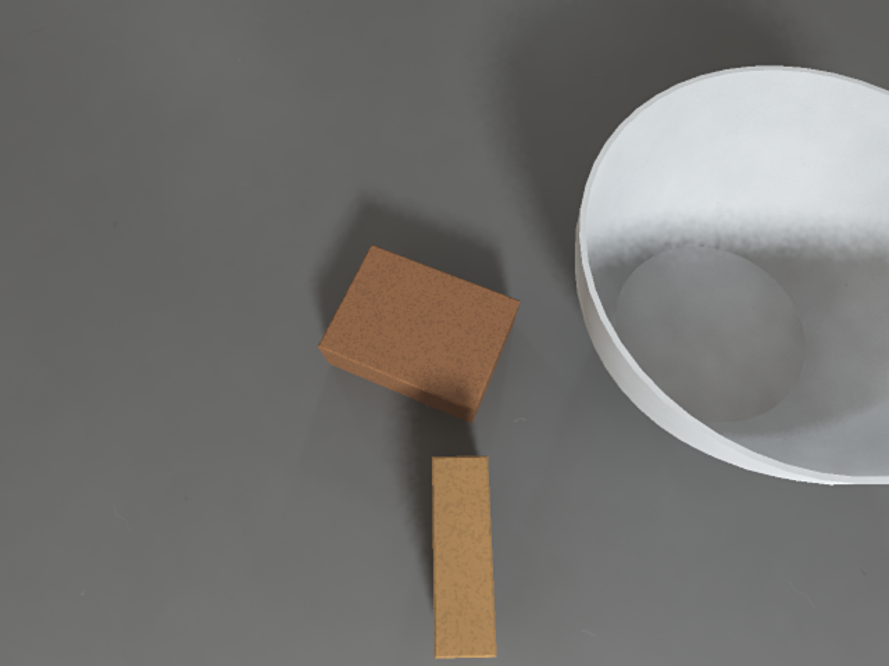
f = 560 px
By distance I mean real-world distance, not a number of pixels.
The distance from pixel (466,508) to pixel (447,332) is 80 mm.
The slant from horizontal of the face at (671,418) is 84°.
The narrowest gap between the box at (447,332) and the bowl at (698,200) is 29 mm.
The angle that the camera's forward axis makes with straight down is 20°.
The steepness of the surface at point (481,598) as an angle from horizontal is 0°.
